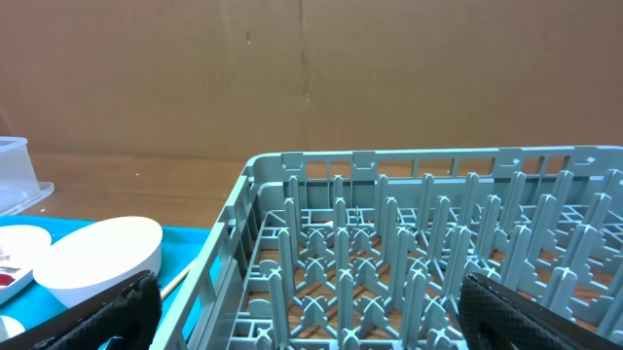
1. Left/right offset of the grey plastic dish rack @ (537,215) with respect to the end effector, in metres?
Right by 0.230 metres.
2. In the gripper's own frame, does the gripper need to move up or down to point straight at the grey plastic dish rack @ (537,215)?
Down.
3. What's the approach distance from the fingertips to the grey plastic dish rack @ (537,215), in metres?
0.200 metres.
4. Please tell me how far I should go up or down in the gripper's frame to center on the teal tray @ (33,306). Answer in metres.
Down by 0.188 metres.
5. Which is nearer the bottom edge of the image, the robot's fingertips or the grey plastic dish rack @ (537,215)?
The robot's fingertips.
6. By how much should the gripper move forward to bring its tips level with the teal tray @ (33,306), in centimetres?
16.3 centimetres.
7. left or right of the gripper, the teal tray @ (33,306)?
Left.
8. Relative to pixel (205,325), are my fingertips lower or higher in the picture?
Higher.
